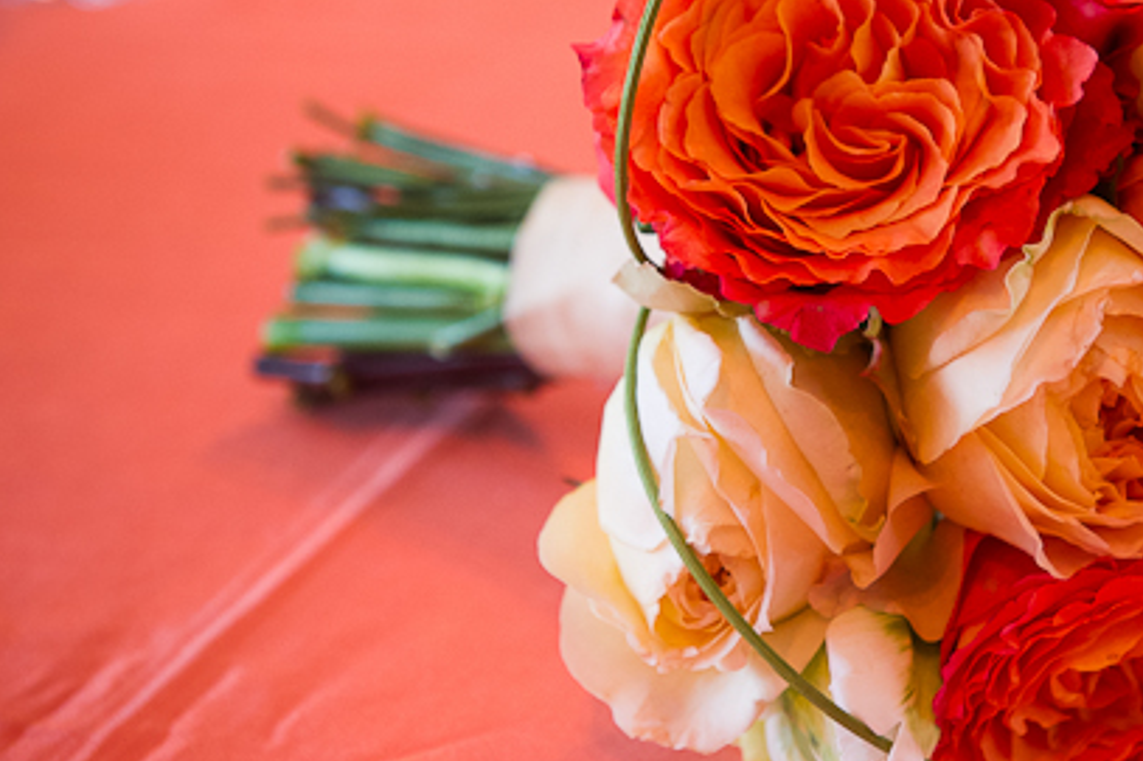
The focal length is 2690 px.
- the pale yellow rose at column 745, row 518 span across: 8.4 centimeters.
